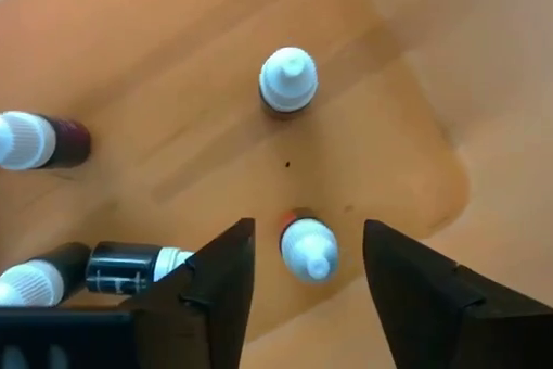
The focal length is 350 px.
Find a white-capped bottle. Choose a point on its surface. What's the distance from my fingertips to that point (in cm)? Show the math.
Where the fingertips would meet: pixel (316, 238), depth ~ 11.0 cm
White-capped bottle: pixel (16, 140), depth ~ 10.0 cm
Ahead = object depth - fingertip depth = 10.0 - 11.0 = -1.0 cm
Right of the fingertips ~ -8.7 cm
Down from the fingertips ~ -2.9 cm
Total distance = sqrt(ahead**2 + right**2 + down**2) = sqrt((-1.0)**2 + (-8.7)**2 + (-2.9)**2) = 9.2 cm
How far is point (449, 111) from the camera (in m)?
0.144
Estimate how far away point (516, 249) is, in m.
0.148
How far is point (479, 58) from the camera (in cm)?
14.4
